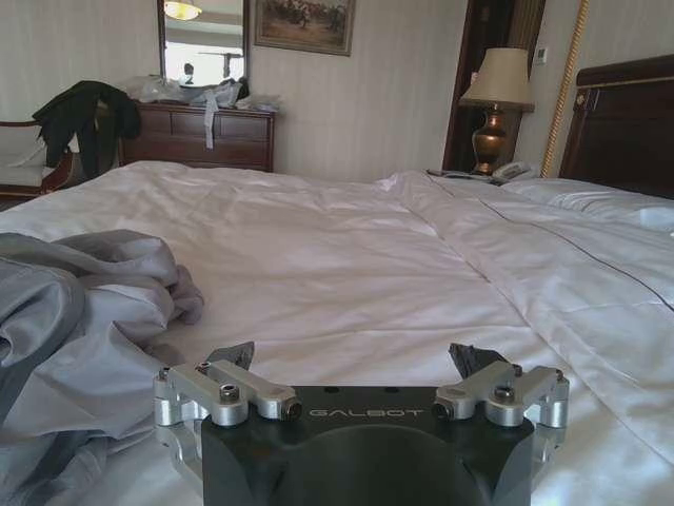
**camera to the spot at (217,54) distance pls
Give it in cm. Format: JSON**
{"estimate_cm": 336.8}

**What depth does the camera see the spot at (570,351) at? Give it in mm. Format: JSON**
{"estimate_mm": 492}

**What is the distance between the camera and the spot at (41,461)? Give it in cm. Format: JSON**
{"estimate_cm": 28.3}

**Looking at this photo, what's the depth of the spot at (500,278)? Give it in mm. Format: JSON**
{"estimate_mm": 697}

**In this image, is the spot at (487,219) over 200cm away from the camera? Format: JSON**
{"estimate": false}

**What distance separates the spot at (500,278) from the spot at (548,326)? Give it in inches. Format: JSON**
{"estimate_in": 6.3}

